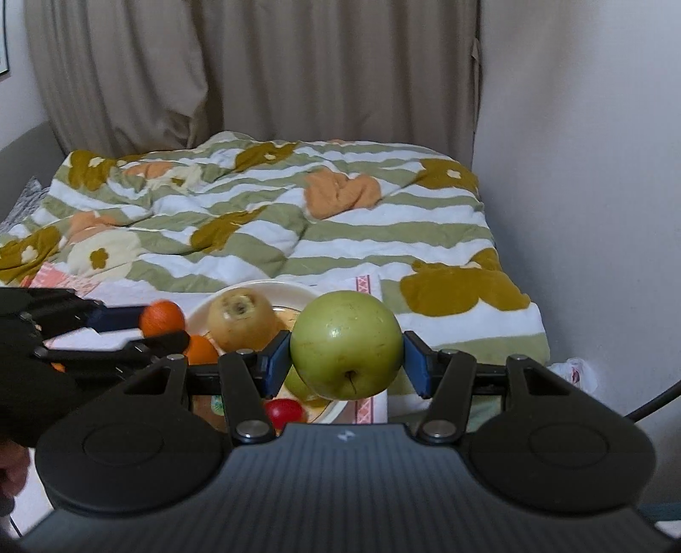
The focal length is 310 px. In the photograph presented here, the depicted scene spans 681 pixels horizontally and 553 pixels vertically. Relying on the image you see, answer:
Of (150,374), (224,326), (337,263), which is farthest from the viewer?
(337,263)

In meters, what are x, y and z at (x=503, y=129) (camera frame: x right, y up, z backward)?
(0.531, 0.442, -0.899)

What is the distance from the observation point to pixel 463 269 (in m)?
0.54

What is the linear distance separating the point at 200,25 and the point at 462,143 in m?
1.21

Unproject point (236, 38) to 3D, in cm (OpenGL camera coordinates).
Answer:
(-43.1, 89.7, -99.2)

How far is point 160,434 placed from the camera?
0.05 m

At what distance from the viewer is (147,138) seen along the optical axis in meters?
1.19

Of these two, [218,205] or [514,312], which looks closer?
[514,312]

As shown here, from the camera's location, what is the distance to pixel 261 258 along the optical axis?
68.0cm

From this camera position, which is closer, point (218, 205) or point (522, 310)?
point (522, 310)

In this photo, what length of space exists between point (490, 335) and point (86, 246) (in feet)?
3.39

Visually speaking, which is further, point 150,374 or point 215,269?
point 215,269

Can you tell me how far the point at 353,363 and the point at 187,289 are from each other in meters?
0.58

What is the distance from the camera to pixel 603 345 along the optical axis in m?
0.47

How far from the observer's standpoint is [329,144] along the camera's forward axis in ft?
3.87

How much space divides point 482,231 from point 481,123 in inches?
23.38

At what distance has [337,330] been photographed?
12.2cm

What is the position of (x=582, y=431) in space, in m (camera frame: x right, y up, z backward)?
(0.049, -0.035, -0.045)

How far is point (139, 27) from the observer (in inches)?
33.10

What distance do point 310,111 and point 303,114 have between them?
0.04 metres

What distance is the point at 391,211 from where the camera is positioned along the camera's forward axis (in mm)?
829

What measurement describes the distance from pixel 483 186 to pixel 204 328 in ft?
3.67

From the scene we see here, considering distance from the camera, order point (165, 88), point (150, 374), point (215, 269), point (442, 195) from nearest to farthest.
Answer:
point (150, 374) < point (215, 269) < point (442, 195) < point (165, 88)
